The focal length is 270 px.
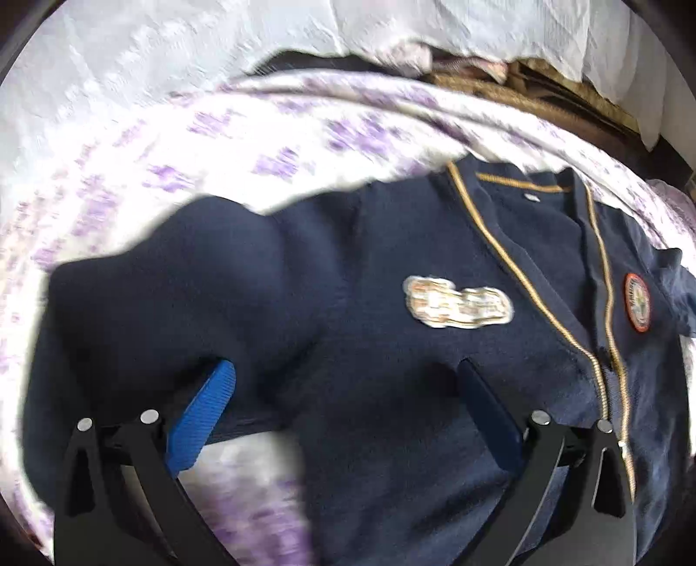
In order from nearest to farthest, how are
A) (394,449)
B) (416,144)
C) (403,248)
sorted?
(394,449), (403,248), (416,144)

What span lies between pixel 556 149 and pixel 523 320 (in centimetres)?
22.6

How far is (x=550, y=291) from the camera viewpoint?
4.97 inches

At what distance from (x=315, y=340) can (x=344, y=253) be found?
0.158ft

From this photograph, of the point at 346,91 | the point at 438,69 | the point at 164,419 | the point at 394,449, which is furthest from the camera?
the point at 438,69

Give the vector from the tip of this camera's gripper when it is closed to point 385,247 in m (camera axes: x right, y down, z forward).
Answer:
(0.022, -0.056, 0.012)

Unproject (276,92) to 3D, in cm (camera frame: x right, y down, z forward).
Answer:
(-8.5, -24.3, 26.4)

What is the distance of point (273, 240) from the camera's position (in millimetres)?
136

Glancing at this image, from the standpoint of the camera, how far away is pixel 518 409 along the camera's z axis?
6.7cm

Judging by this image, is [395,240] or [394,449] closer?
[394,449]

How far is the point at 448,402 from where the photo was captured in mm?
102

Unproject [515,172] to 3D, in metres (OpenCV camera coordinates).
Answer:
(0.148, -0.099, 0.183)

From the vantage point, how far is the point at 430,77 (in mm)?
325

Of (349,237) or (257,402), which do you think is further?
(349,237)

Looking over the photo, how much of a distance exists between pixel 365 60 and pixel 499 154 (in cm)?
29.3

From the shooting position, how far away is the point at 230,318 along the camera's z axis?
0.383 feet

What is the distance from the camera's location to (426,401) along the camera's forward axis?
0.104 meters

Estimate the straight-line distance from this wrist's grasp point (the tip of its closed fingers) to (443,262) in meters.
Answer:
0.073

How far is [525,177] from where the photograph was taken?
18.3 centimetres

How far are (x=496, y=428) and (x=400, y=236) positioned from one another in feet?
0.357

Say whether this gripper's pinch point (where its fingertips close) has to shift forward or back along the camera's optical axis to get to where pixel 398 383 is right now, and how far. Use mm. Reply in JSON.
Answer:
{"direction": "back", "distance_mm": 22}

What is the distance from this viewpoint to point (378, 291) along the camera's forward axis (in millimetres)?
131

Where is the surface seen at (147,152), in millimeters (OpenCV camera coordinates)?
(-240, -163, 228)

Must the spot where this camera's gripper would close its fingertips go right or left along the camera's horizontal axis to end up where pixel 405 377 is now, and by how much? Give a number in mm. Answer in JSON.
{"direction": "right", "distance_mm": 27}

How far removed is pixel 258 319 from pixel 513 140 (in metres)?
0.280

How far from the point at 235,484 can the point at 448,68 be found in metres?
0.558

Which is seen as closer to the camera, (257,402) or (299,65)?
(257,402)
